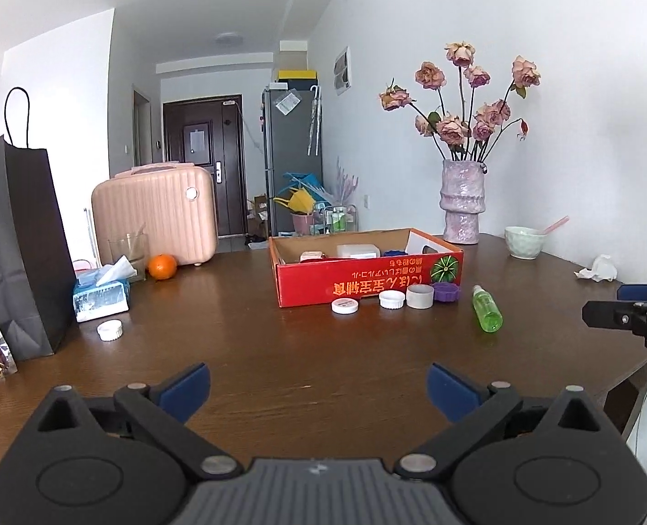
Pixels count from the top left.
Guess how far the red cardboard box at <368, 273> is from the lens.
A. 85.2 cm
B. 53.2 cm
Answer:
B
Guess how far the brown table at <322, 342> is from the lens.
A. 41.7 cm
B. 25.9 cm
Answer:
A
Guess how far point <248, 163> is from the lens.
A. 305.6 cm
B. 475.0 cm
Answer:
B
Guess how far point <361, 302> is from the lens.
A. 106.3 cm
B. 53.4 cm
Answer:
B
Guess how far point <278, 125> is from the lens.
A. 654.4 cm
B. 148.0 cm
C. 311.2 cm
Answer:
C
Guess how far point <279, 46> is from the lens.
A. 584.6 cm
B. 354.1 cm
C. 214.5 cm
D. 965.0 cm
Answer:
B
